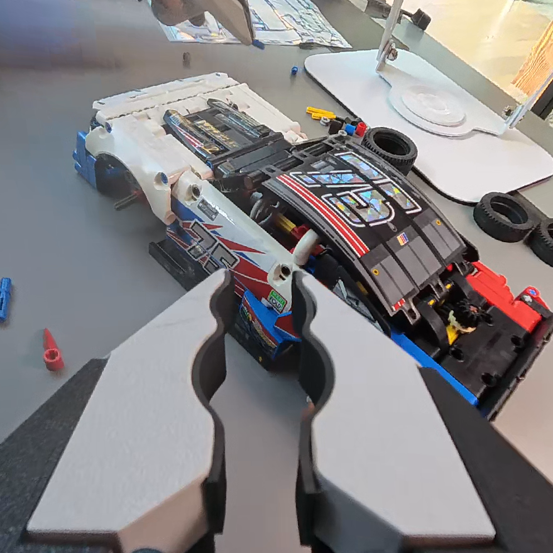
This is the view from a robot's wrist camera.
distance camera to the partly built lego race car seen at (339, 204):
21 centimeters.
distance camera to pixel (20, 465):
7 centimeters.
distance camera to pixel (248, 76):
42 centimeters.
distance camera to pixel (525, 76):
239 centimeters.
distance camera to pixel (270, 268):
21 centimeters.
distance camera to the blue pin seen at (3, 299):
21 centimeters.
